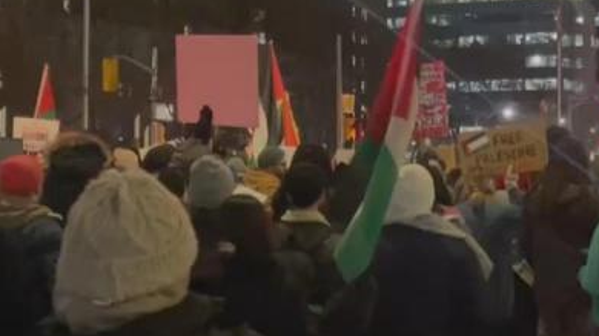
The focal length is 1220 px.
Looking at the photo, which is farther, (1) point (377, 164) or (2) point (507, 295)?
(2) point (507, 295)

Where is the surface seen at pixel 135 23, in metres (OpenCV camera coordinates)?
(-9.75, -8.66, 73.52)

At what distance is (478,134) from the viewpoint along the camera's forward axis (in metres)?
12.0

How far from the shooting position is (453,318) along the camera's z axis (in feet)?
19.2

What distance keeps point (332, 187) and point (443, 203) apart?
3.59ft

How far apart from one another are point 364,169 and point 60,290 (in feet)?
10.1

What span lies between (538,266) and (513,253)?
880 mm

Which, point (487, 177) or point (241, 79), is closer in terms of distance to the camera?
point (487, 177)

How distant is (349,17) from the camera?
72.9 metres

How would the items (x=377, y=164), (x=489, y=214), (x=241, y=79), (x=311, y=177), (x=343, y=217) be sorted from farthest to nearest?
(x=241, y=79), (x=489, y=214), (x=343, y=217), (x=311, y=177), (x=377, y=164)

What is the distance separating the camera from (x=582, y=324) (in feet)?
29.4

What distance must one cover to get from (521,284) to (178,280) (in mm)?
7495

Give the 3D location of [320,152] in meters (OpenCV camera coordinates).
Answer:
(0.14, -0.11, 8.27)

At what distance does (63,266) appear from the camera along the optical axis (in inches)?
107

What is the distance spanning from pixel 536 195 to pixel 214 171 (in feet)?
11.9

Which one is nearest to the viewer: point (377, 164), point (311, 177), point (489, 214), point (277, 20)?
point (377, 164)

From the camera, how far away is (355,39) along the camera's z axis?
74230 mm

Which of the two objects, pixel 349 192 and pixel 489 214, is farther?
pixel 489 214

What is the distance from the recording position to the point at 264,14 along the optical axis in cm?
6872

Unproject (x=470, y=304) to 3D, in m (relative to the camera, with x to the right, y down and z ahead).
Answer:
(0.83, 0.66, 5.86)

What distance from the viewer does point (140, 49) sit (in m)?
64.3

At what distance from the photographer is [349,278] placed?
16.3 feet

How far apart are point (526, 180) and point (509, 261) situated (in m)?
3.16
